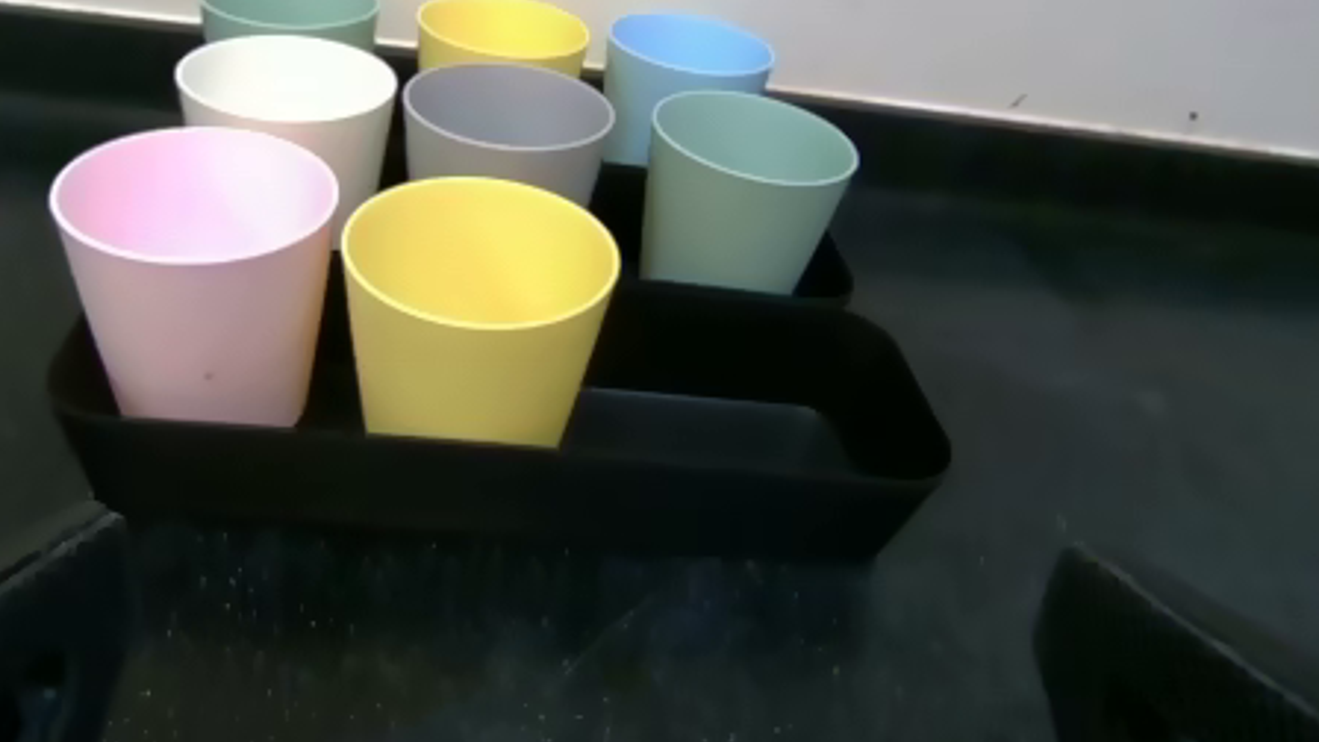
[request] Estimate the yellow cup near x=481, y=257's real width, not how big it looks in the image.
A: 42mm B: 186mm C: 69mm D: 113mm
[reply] C: 69mm
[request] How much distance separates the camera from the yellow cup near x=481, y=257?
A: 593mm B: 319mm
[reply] B: 319mm
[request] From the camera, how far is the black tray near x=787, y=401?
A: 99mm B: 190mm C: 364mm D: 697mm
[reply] C: 364mm
